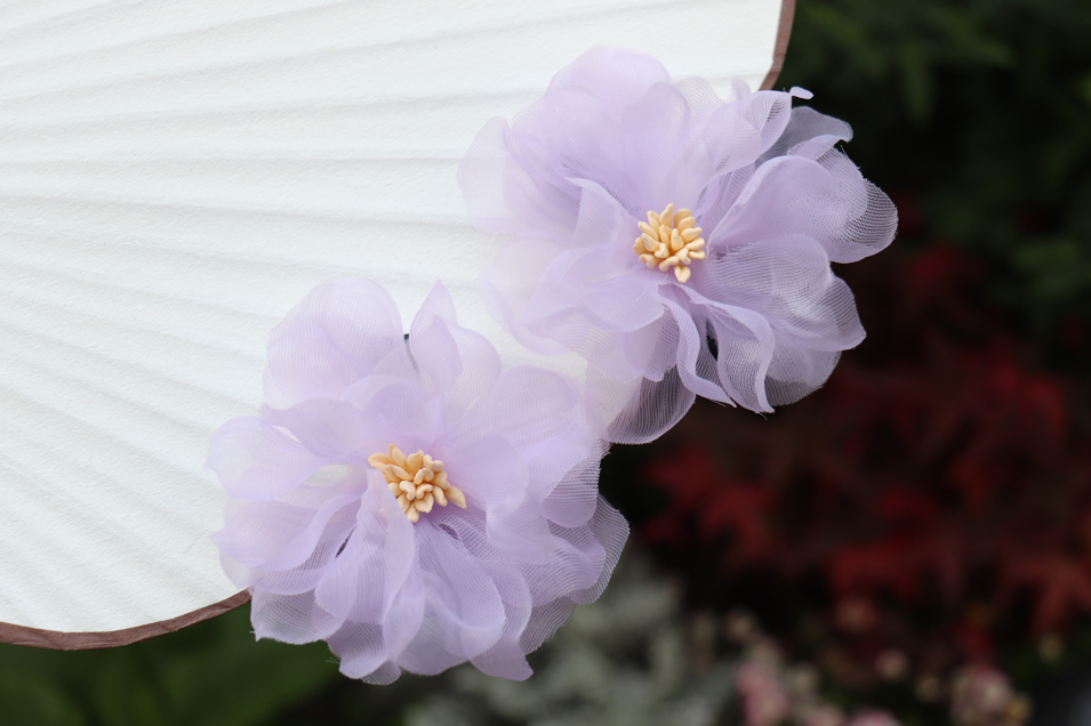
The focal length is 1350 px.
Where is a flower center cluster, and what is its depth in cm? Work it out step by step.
Position in the image: (416, 481)
Endpoints: (374, 453), (464, 507)
Apparent size = sqrt((464 - 374)**2 + (507 - 453)**2) = 105 px
Actual size ~ 2.3 cm
Depth = focal length * actual size / apparent size = 1350 * 2.3 / 105 = 29.6 cm
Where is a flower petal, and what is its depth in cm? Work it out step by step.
Position in the image: (333, 343)
Endpoints: (264, 386), (395, 304)
Apparent size = sqrt((395 - 264)**2 + (386 - 304)**2) = 155 px
Actual size ~ 3.5 cm
Depth = focal length * actual size / apparent size = 1350 * 3.5 / 155 = 30.5 cm
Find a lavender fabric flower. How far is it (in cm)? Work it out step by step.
Position in the image: (673, 238)
Endpoints: (467, 155), (861, 328)
Apparent size = sqrt((861 - 467)**2 + (328 - 155)**2) = 430 px
Actual size ~ 9.9 cm
Depth = focal length * actual size / apparent size = 1350 * 9.9 / 430 = 31.1 cm
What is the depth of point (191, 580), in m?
0.320
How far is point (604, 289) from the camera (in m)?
0.302
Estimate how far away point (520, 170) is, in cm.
30.9
